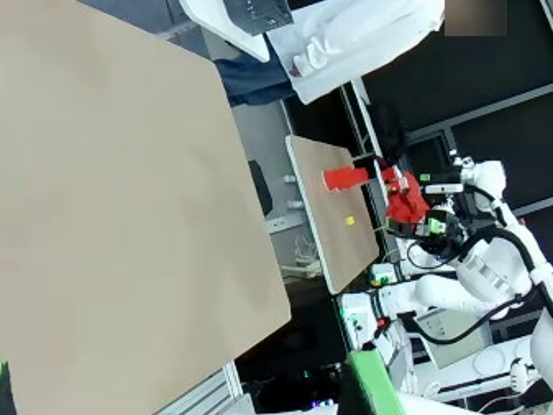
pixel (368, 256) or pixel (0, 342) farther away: Pixel (368, 256)
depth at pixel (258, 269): 1.175 meters
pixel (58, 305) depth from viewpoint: 0.596 meters
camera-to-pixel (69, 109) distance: 0.723 meters
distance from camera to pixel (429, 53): 3.811 meters
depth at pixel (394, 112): 3.886 meters
